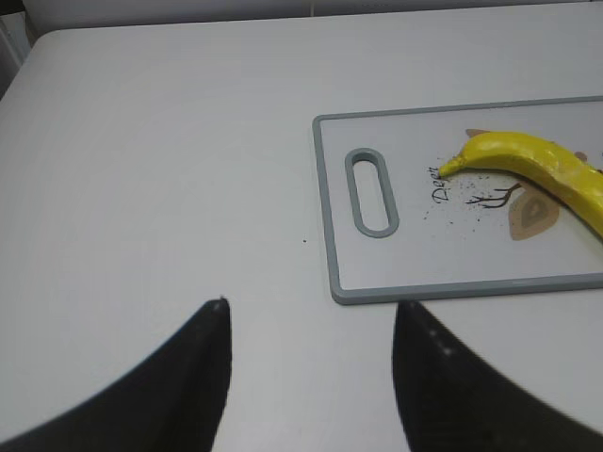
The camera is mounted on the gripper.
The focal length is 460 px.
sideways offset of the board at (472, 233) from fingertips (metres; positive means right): +0.143
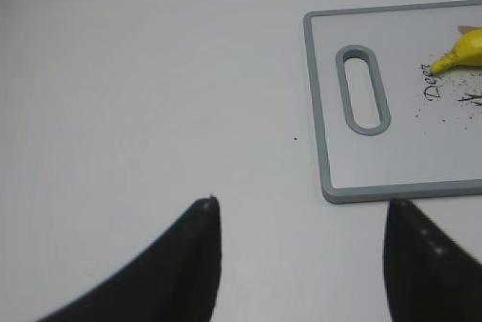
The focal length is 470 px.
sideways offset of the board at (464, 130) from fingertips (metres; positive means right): +0.143
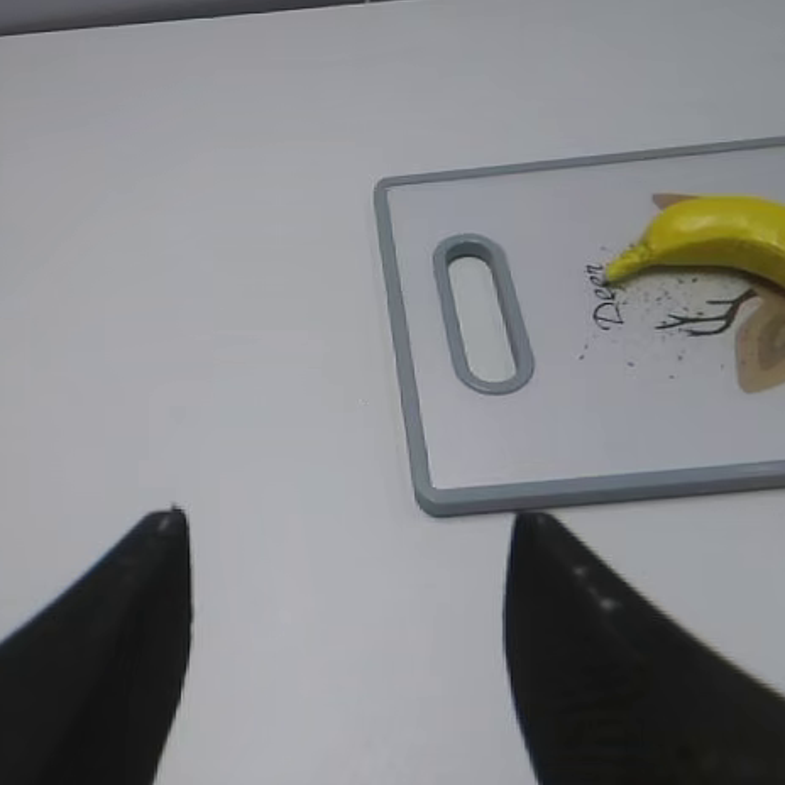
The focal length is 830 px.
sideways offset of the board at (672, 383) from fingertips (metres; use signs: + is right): +0.159
